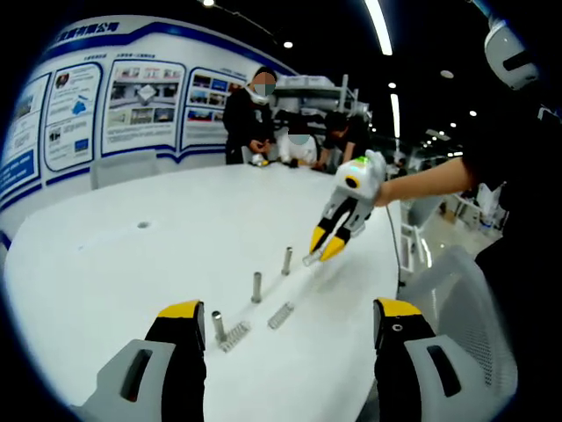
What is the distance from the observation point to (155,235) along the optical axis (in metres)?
0.379

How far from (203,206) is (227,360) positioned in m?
0.496

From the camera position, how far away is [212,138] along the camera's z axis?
7.377 ft

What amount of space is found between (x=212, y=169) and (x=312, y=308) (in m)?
1.082

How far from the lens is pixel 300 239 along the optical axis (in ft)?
1.570

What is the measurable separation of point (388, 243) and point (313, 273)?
0.322 metres

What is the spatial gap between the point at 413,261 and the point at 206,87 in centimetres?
263.5

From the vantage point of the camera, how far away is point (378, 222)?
26.60 inches

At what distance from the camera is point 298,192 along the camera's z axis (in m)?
0.877

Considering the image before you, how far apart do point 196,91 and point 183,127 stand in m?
0.480

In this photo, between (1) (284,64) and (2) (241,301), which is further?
(1) (284,64)

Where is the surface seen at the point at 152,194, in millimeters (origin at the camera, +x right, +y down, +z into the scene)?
(-530, -83, 601)

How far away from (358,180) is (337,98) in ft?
9.015

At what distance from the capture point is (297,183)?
105.2cm

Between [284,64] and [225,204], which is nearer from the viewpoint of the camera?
[225,204]

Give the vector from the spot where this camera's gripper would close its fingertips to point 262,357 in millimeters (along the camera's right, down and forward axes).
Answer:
(-34, 122, 71)

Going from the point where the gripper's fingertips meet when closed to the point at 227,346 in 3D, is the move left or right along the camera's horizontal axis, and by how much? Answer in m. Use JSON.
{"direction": "left", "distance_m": 0.079}

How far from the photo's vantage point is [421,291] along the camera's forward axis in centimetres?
26.3

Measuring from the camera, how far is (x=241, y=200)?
0.679m

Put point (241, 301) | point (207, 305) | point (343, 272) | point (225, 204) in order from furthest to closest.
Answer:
point (225, 204), point (343, 272), point (241, 301), point (207, 305)

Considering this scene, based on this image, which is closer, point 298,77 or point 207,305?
point 207,305

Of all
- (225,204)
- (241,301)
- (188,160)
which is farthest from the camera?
(188,160)

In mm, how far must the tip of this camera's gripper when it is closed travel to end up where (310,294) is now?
210

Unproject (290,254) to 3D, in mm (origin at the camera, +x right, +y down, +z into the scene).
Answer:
(8, 69, 329)

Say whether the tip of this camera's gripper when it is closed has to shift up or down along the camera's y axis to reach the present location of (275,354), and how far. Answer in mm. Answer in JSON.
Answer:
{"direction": "down", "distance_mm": 122}

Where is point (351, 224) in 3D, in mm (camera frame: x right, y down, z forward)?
(110, 15, 298)

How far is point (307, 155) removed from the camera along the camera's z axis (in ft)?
5.740
